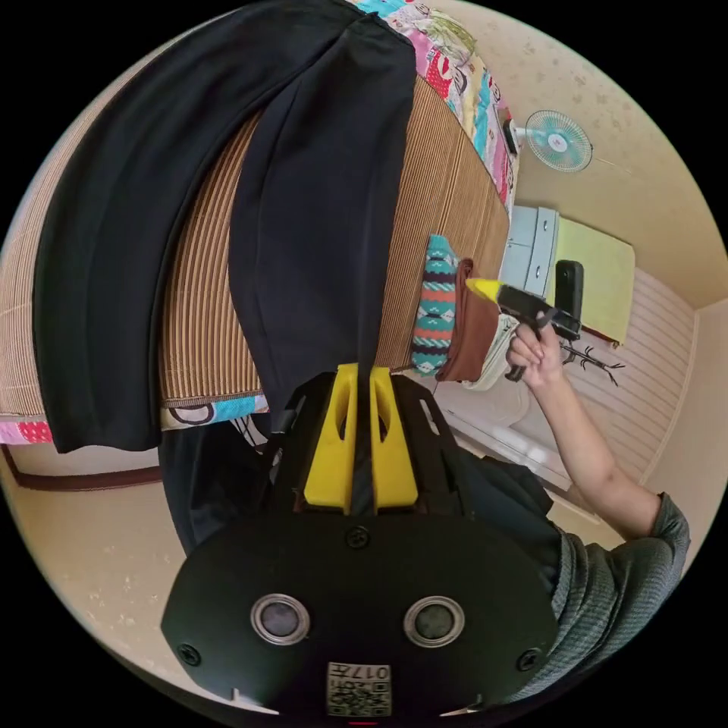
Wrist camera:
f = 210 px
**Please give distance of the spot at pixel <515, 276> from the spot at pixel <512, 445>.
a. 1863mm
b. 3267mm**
a

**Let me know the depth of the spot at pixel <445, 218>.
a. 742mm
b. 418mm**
b

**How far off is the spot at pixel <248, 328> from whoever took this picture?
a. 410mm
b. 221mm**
b

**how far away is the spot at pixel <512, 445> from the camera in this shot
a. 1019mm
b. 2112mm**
b

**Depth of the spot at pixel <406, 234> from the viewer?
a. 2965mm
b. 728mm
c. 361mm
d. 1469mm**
c

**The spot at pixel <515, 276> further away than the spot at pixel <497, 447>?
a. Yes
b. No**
b

